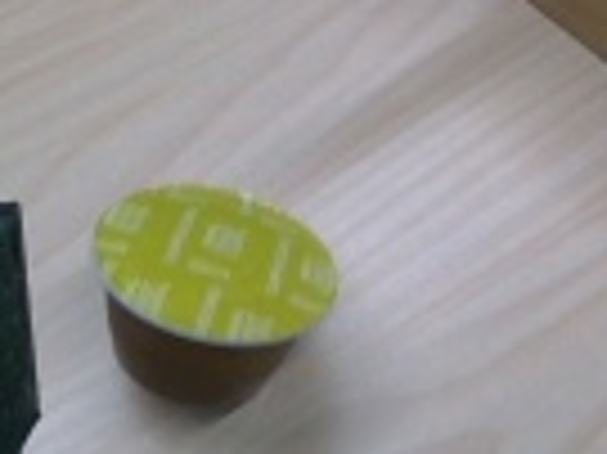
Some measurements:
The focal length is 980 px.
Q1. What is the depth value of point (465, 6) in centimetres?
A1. 30.9 centimetres

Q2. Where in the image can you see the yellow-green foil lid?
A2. (213, 294)

